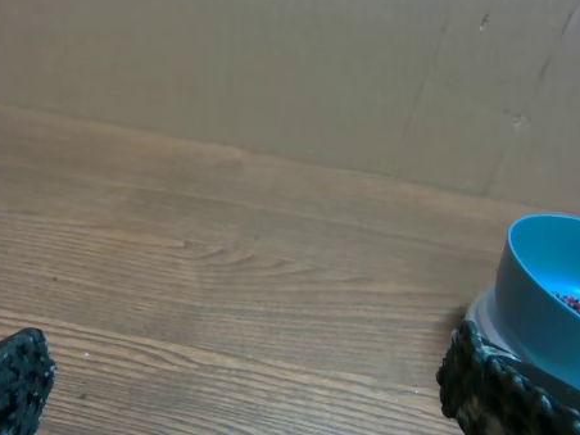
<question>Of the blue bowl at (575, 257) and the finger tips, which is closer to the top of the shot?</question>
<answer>the blue bowl at (575, 257)</answer>
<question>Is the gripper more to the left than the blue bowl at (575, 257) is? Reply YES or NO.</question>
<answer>YES</answer>
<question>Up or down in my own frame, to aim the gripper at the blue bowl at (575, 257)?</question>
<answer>down</answer>
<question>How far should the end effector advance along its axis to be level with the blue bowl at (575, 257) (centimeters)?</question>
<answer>22.8 centimeters</answer>
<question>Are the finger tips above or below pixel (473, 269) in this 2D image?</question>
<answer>below</answer>
